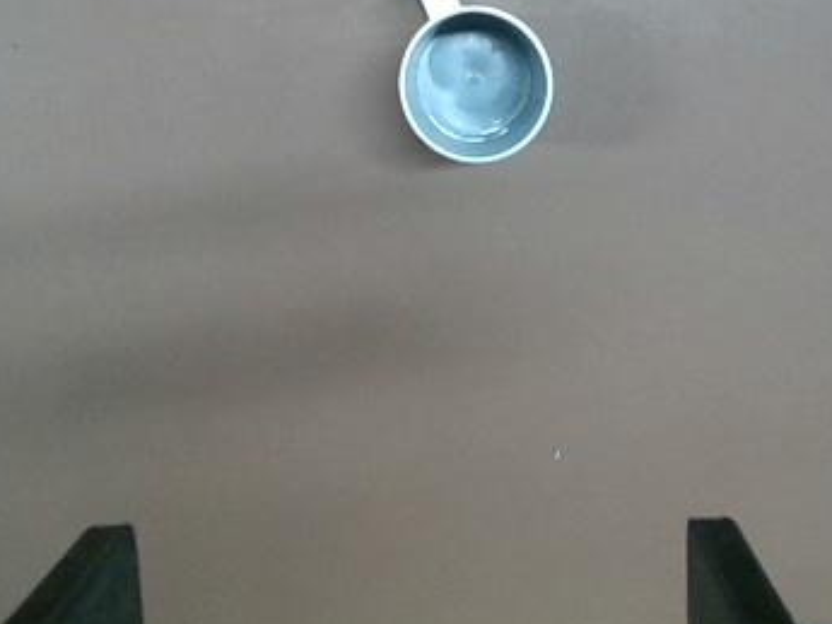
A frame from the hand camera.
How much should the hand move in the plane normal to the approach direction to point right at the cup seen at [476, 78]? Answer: Correction is 1.3 cm to the right and 8.4 cm up.
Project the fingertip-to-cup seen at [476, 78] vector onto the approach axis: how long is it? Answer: 43.3 cm ahead.
